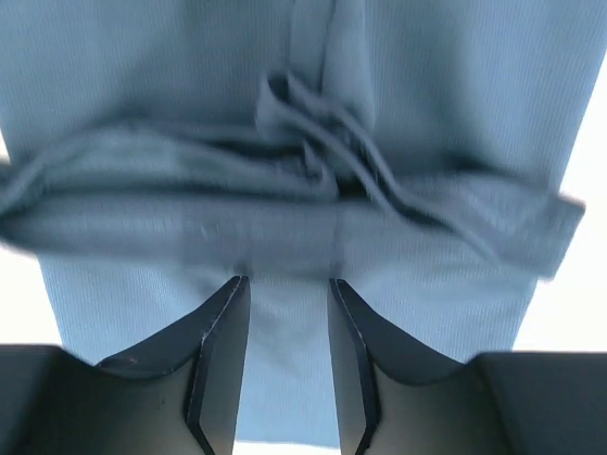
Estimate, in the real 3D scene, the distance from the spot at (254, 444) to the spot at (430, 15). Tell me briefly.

About 21.9 cm, straight-line.

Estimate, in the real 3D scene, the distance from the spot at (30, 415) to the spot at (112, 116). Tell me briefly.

About 13.1 cm, straight-line.

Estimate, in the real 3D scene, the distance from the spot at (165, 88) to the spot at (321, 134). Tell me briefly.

About 5.7 cm, straight-line.

